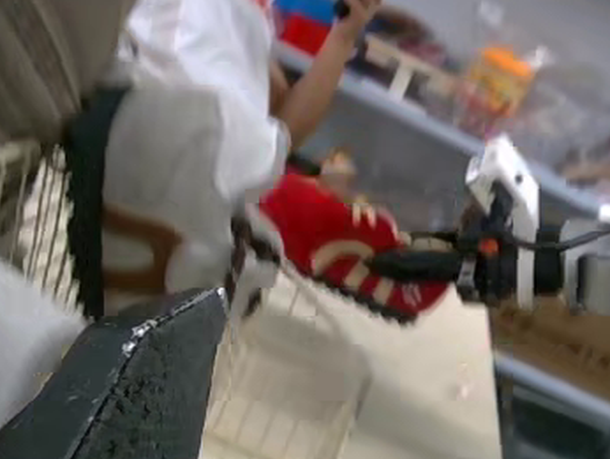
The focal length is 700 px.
**Question:** Check whether the distance from the camera to the surface at (180, 327) is below 0.2m.
[1] No
[2] Yes
**Answer:** 2

**Question:** Say the depth of the surface at (62, 120).
[1] 0.060m
[2] 0.149m
[3] 0.094m
[4] 0.235m
**Answer:** 4

**Question:** I'm wondering how far the surface at (180, 327) is from the surface at (215, 168).
[1] 0.146m
[2] 0.031m
[3] 0.068m
[4] 0.015m
**Answer:** 1

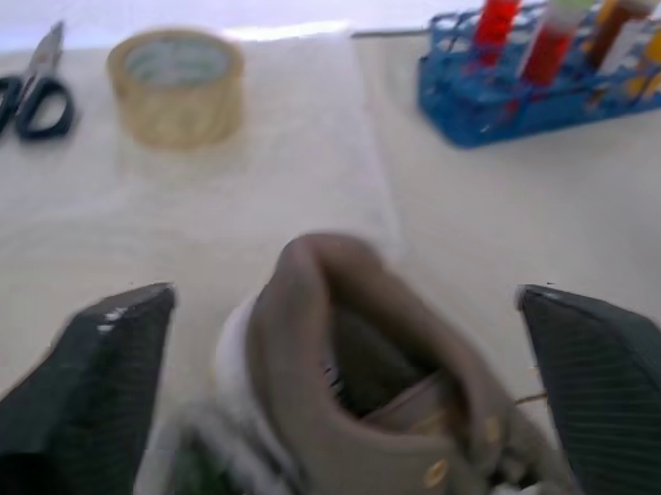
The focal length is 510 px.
**Question:** Check whether the distance from the camera to the surface at (274, 451) is below 0.13m.
[1] Yes
[2] No
**Answer:** 2

**Question:** Say the depth of the surface at (140, 199).
[1] 0.160m
[2] 1.264m
[3] 0.635m
[4] 0.319m
**Answer:** 4

**Question:** I'm wondering how far the surface at (361, 367) is from the surface at (353, 75).
[1] 0.172m
[2] 0.091m
[3] 0.611m
[4] 0.324m
**Answer:** 4

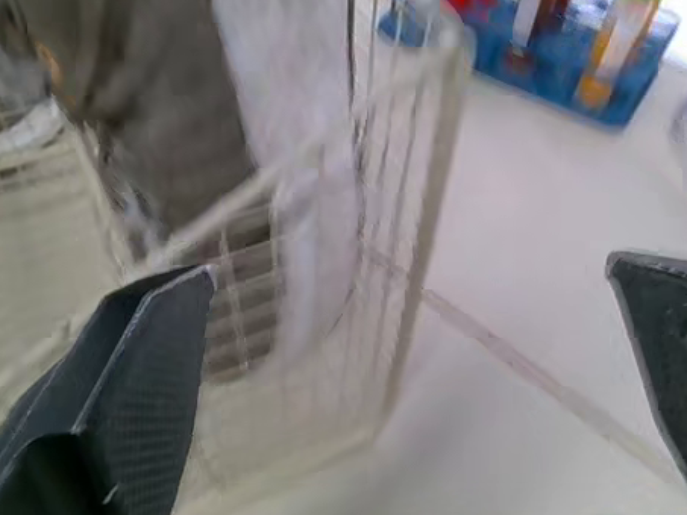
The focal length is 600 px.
**Question:** Check whether the distance from the camera to the surface at (152, 356) is below 0.06m.
[1] Yes
[2] No
**Answer:** 2

**Question:** Say the depth of the surface at (649, 84).
[1] 0.215m
[2] 0.150m
[3] 0.307m
[4] 0.439m
**Answer:** 4

**Question:** I'm wondering how far the surface at (639, 8) is from the surface at (152, 356).
[1] 0.713m
[2] 1.855m
[3] 0.442m
[4] 1.150m
**Answer:** 3

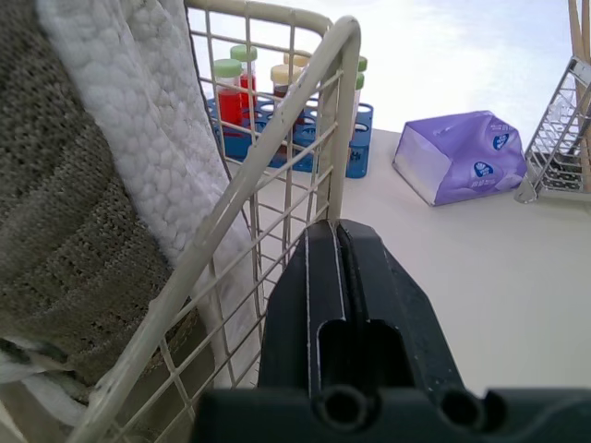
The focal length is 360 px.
**Question:** Check whether the distance from the camera to the surface at (62, 184) is below 0.06m.
[1] Yes
[2] No
**Answer:** 2

**Question:** Say the depth of the surface at (42, 17).
[1] 0.067m
[2] 0.044m
[3] 0.029m
**Answer:** 1

**Question:** I'm wondering how far the surface at (183, 170) is from the surface at (62, 184).
[1] 0.015m
[2] 0.028m
**Answer:** 2

